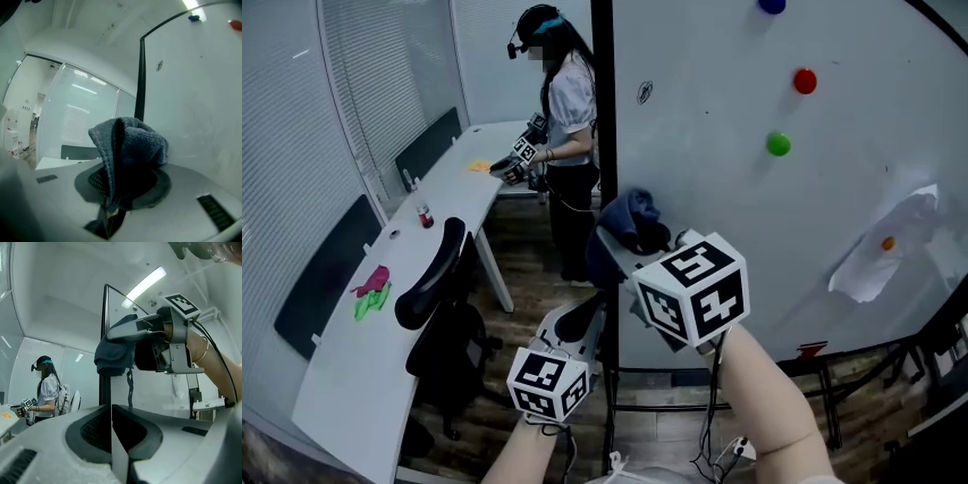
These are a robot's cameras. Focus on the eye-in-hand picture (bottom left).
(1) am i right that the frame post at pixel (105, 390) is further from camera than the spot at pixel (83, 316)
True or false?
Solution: False.
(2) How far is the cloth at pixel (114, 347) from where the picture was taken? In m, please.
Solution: 0.127 m.
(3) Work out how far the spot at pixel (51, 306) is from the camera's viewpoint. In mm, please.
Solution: 1535 mm.
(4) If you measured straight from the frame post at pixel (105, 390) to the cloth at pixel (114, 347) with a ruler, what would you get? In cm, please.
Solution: 8.0 cm.
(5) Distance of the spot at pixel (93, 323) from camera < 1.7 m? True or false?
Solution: False.
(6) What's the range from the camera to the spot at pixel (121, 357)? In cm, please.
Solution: 12.3 cm.
